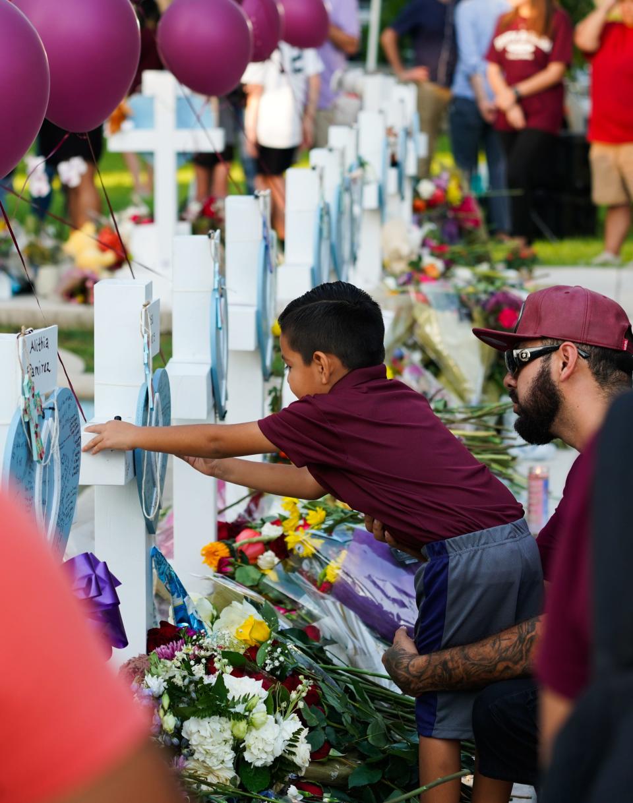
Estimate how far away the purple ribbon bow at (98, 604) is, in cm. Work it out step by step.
Edge pixels: (70, 558), (126, 647)
True span ≈ 18.0 cm
Apparent span = sqrt((126 - 70)^2 + (647 - 558)^2) = 105 px
Focal length ≈ 2390 px
Depth = focal length * true span / apparent span = 2390 * 18.0 / 105 = 409.7 cm
